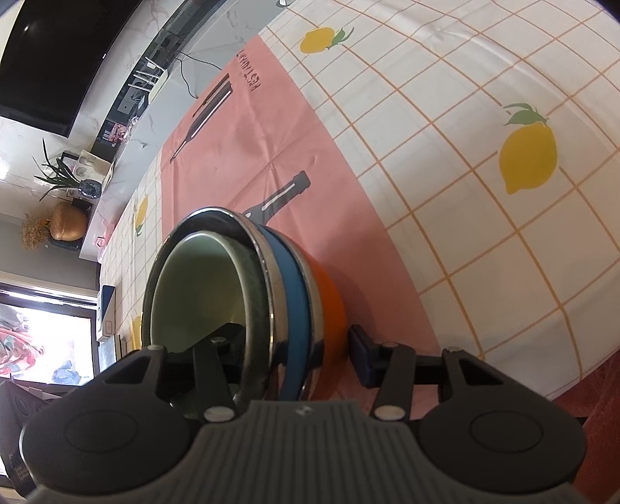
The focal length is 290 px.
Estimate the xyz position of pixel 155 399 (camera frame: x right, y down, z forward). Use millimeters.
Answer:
(-35, 32, 56)

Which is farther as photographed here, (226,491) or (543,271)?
(543,271)

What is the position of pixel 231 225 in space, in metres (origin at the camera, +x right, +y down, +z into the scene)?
(-0.032, -0.015, 0.122)

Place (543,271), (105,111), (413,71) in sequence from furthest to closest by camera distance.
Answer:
(105,111) > (413,71) > (543,271)

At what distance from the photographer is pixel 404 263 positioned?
0.168 meters

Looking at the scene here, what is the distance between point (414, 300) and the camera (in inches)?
6.27

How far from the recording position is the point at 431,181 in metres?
0.166

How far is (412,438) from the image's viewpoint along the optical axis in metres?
0.048

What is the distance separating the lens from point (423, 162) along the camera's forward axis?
171mm

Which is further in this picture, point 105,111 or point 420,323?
point 105,111

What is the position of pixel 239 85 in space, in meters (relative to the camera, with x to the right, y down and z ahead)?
(-0.093, -0.252, 0.354)

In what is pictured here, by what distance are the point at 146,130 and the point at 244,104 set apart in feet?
4.494

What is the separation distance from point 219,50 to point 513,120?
4.668 ft

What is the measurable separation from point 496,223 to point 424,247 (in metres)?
0.047

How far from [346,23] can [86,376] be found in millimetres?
3223

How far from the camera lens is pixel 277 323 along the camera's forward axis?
0.319 ft

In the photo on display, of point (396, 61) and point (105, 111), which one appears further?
point (105, 111)

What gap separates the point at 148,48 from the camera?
3.559 ft

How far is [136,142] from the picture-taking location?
1351mm

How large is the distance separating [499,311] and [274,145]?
24.1 centimetres

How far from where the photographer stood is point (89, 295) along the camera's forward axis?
2.047m

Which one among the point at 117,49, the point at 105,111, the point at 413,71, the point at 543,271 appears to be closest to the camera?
the point at 543,271

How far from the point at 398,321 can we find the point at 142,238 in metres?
0.468
